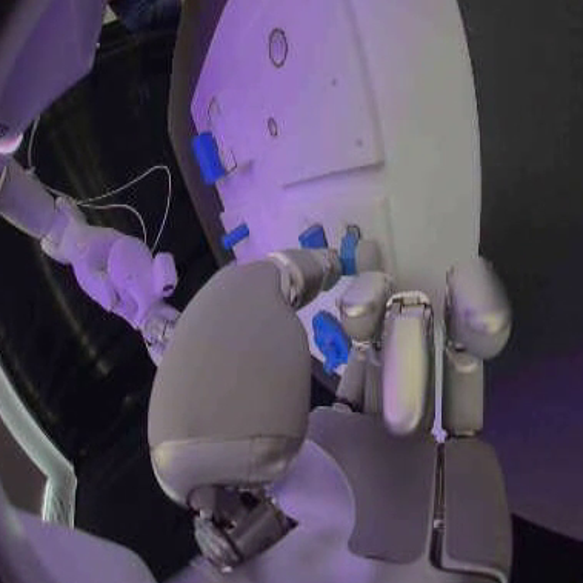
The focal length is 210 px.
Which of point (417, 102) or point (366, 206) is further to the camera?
point (366, 206)

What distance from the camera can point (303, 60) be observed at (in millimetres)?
95

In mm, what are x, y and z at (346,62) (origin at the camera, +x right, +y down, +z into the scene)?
(24, -94, 78)

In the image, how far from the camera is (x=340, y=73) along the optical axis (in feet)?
0.274

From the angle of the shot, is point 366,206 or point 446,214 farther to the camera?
point 366,206

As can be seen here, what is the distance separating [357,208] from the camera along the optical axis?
0.120 metres

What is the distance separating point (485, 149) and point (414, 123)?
0.115 ft

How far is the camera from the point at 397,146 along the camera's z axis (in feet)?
0.286

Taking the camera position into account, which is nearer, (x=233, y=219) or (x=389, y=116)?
(x=389, y=116)

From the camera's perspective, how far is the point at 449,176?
7.3cm

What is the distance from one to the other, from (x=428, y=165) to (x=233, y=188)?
262mm

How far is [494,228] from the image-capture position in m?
0.064

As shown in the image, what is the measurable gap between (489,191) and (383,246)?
0.218 feet

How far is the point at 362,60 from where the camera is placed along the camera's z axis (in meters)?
0.075

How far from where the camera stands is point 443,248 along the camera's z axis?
0.091 meters

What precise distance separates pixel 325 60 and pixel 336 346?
0.201 metres

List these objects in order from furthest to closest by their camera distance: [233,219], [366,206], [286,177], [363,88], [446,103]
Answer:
[233,219] > [286,177] > [366,206] > [363,88] > [446,103]

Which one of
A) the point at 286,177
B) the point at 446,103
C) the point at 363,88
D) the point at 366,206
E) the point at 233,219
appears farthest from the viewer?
the point at 233,219

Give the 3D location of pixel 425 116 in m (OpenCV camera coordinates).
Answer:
(0.059, -0.066, 0.069)

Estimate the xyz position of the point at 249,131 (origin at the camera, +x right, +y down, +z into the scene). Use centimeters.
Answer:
(-4.3, -11.9, 17.3)

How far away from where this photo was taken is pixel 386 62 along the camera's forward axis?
0.224ft

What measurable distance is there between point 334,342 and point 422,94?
190 millimetres

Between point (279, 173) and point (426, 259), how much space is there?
5.10 inches
